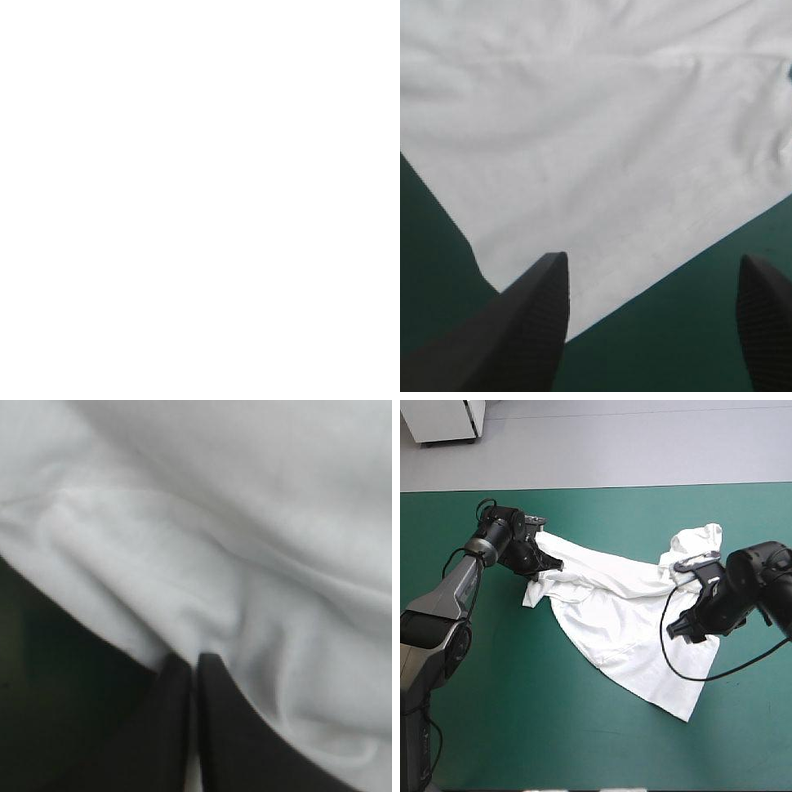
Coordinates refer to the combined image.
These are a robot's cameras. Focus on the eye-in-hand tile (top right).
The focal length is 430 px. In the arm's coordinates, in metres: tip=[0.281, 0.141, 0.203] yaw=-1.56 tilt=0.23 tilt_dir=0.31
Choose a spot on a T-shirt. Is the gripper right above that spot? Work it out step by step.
T-shirt: pixel (613, 112)
Spot straight below the gripper: (665, 199)
Offset right in the image ≈ -0.029 m
Offset up in the image ≈ 0.047 m
Image right, in the arm's axes = (cos(yaw), sin(yaw)) = (cos(-1.56), sin(-1.56)) = (0.011, -1.000)
Image up, in the arm's axes = (-sin(yaw), cos(yaw)) = (1.000, 0.011)
Move = offset right · image right + offset up · image up = -0.029 · (0.011, -1.000) + 0.047 · (1.000, 0.011) = (0.047, 0.030) m
Target = tip + move = (0.281, 0.141) + (0.047, 0.030) = (0.328, 0.171) m
Distance to move = √(0.047² + 0.030²) = 0.056 m
Lined up (within 0.02 m)? 0.056 ≥ 0.02, so no
